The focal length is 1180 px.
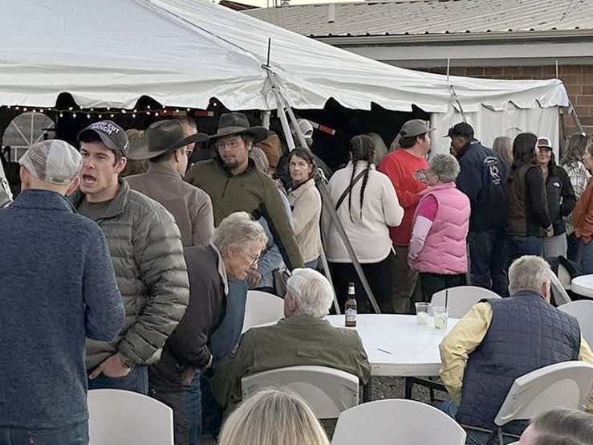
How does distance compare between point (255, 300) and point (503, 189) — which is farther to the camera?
point (503, 189)

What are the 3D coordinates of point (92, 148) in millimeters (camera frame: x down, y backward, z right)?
(-287, -4639, -781)

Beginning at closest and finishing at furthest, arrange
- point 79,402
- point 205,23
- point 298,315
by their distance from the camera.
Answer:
point 79,402 < point 298,315 < point 205,23

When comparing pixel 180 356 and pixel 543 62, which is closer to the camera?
pixel 180 356

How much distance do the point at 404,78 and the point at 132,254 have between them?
18.4 feet

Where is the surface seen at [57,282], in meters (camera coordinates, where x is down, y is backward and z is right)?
(0.18, -3.62, -0.71)

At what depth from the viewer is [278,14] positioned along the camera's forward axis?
68.0ft

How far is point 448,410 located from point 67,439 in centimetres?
270

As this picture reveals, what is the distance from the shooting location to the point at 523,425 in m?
5.25

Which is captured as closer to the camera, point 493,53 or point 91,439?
point 91,439

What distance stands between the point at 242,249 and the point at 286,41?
15.9 ft

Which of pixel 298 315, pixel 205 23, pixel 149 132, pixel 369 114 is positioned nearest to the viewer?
pixel 298 315

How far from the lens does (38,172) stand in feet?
12.0

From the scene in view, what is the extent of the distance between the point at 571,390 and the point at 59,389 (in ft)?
7.66

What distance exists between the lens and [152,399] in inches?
170

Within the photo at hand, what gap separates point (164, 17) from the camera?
8.52 meters

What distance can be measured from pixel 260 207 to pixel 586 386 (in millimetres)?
2614

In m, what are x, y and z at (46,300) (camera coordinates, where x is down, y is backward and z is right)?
(0.23, -3.62, -0.74)

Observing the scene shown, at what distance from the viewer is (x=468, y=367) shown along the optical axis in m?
5.24

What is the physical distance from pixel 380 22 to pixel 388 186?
10.4m

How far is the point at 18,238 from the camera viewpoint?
3.61 metres

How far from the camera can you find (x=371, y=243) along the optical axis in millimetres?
8492

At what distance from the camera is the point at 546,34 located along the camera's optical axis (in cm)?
1517
